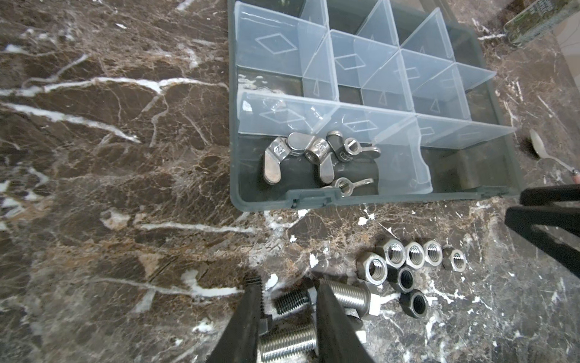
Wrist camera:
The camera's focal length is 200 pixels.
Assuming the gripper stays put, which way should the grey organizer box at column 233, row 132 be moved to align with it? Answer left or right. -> right
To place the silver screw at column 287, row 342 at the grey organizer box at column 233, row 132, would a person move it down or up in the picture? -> up
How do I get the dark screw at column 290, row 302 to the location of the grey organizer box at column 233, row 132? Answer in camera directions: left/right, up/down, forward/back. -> left 3.7cm, then up 11.4cm, then back 2.3cm
